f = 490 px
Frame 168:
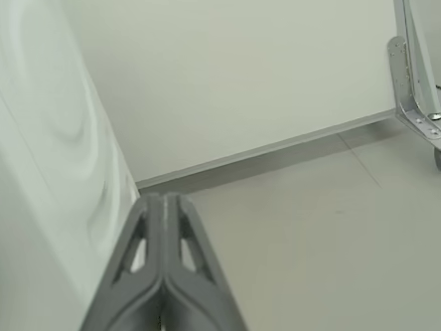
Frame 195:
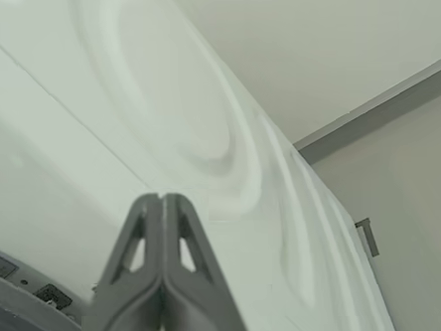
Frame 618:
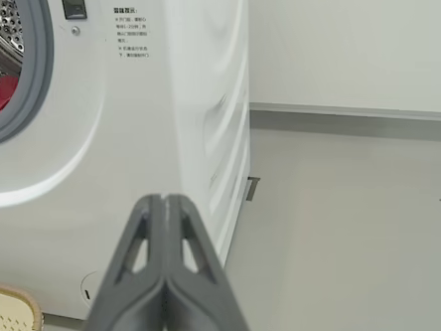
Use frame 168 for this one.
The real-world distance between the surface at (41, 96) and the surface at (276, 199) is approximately 616 millimetres.
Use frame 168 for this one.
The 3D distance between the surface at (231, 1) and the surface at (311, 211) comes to 406 millimetres.
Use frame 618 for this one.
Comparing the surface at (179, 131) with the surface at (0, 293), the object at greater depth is the surface at (0, 293).
